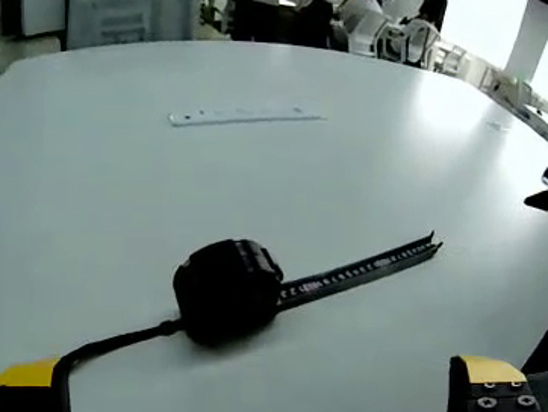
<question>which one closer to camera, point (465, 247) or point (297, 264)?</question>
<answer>point (297, 264)</answer>
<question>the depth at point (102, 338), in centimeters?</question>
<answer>23.4 cm</answer>
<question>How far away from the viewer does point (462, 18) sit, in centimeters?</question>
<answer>393.7 cm</answer>
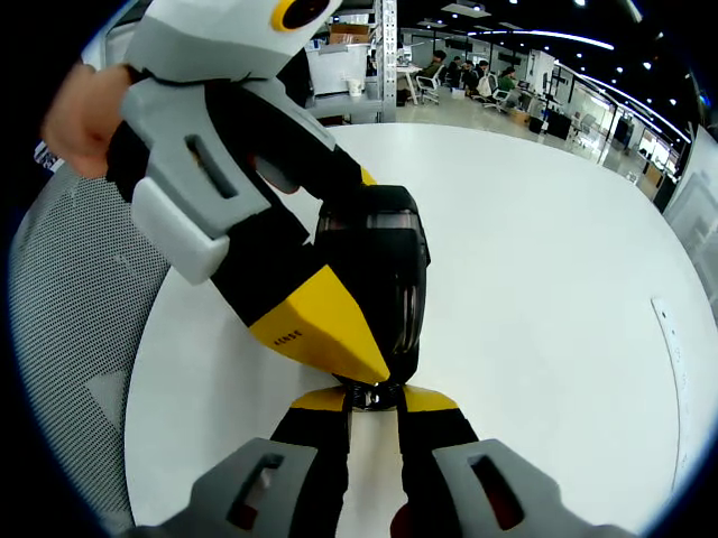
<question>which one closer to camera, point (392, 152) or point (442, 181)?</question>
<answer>point (442, 181)</answer>
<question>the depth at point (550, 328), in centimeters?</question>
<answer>13.7 cm</answer>
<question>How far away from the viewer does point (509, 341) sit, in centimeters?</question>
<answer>13.6 cm</answer>
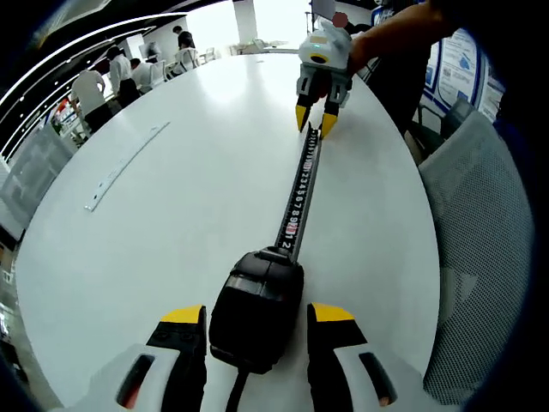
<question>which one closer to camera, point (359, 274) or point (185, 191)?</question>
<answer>point (359, 274)</answer>
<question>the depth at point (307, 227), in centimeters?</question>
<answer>19.3 cm</answer>
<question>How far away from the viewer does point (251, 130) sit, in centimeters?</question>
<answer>29.9 cm</answer>
